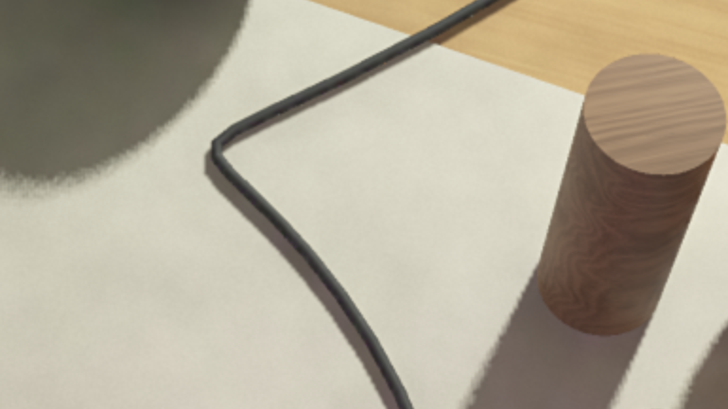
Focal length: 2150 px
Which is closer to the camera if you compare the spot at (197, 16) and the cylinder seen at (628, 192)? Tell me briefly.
Going with the cylinder seen at (628, 192).
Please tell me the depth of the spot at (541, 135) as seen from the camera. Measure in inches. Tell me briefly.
Roughly 24 inches.
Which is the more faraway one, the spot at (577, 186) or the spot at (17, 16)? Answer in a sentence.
The farther one is the spot at (17, 16).
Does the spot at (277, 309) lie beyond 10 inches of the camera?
Yes
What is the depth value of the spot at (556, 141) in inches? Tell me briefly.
Looks like 24 inches.
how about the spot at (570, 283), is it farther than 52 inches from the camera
No
